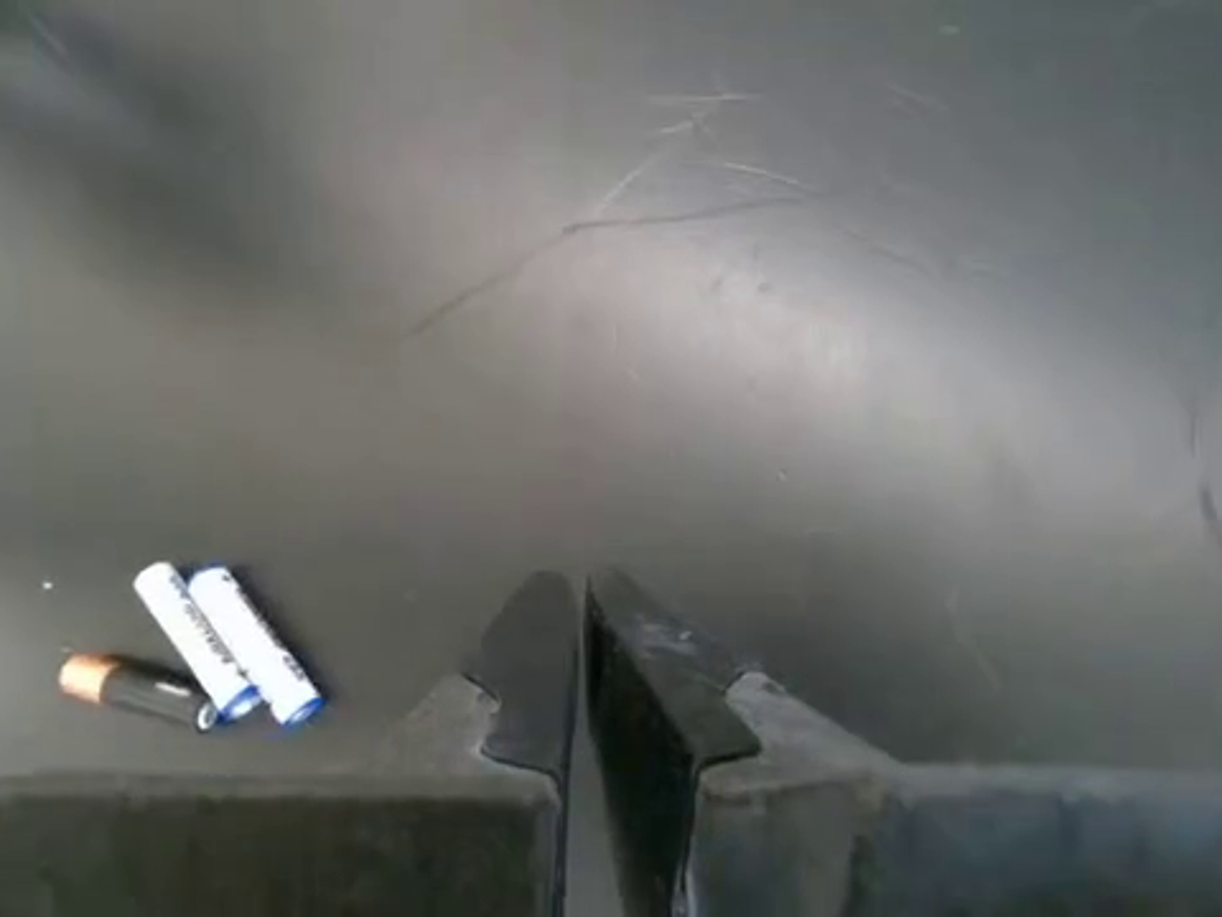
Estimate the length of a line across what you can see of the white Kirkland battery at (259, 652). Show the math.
Physical span ≈ 4.3 cm
Edges: (202, 572), (307, 719)
Span in pixels = sqrt((307 - 202)^2 + (719 - 572)^2) = 181 px
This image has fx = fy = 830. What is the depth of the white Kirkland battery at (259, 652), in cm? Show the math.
Depth = focal length * physical span / span in pixels = 830 * 4.3 / 181 = 19.7 cm
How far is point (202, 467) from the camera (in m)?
0.21
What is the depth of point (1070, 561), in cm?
14.6
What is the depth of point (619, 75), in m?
0.19
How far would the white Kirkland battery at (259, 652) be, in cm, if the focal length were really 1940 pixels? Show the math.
Depth = focal length * physical span / span in pixels = 1940 * 4.3 / 181 = 46.1 cm
